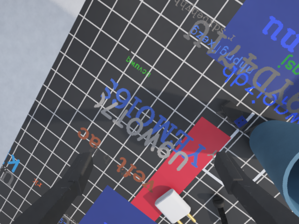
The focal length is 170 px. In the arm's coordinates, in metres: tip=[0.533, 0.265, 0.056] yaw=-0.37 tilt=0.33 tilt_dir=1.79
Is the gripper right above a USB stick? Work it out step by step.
USB stick: pixel (233, 113)
Going straight down, the gripper lands at: (163, 130)
Error right in the picture ≈ 0.085 m
Error up in the picture ≈ 0.029 m
Picture right, in the arm's axes = (cos(yaw), sin(yaw)) = (cos(-0.37), sin(-0.37)) = (0.932, -0.362)
Picture up, in the arm's axes = (-sin(yaw), cos(yaw)) = (0.362, 0.932)
Move = error right × picture right + error up × picture up = 0.085 × (0.932, -0.362) + 0.029 × (0.362, 0.932) = (0.090, -0.004) m
New position = tip + move = (0.533, 0.265) + (0.090, -0.004) = (0.623, 0.261) m
Distance to move = √(0.090² + (-0.004)²) = 0.090 m
Lined up (within 0.02 m)? 0.090 ≥ 0.02, so no
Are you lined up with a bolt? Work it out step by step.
Bolt: pixel (220, 205)
Going straight down, the gripper lands at: (163, 130)
Error right in the picture ≈ 0.077 m
Error up in the picture ≈ -0.093 m
Picture right, in the arm's axes = (cos(yaw), sin(yaw)) = (cos(-0.37), sin(-0.37)) = (0.932, -0.362)
Picture up, in the arm's axes = (-sin(yaw), cos(yaw)) = (0.362, 0.932)
Move = error right × picture right + error up × picture up = 0.077 × (0.932, -0.362) + (-0.093) × (0.362, 0.932) = (0.038, -0.115) m
New position = tip + move = (0.533, 0.265) + (0.038, -0.115) = (0.571, 0.150) m
Distance to move = √(0.038² + (-0.115)²) = 0.121 m
Lined up (within 0.02 m)? 0.121 ≥ 0.02, so no
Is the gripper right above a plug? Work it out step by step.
Plug: pixel (173, 206)
Going straight down, the gripper lands at: (163, 130)
Error right in the picture ≈ 0.017 m
Error up in the picture ≈ -0.106 m
Picture right, in the arm's axes = (cos(yaw), sin(yaw)) = (cos(-0.37), sin(-0.37)) = (0.932, -0.362)
Picture up, in the arm's axes = (-sin(yaw), cos(yaw)) = (0.362, 0.932)
Move = error right × picture right + error up × picture up = 0.017 × (0.932, -0.362) + (-0.106) × (0.362, 0.932) = (-0.023, -0.105) m
New position = tip + move = (0.533, 0.265) + (-0.023, -0.105) = (0.510, 0.160) m
Distance to move = √((-0.023)² + (-0.105)²) = 0.107 m
Lined up (within 0.02 m)? 0.107 ≥ 0.02, so no
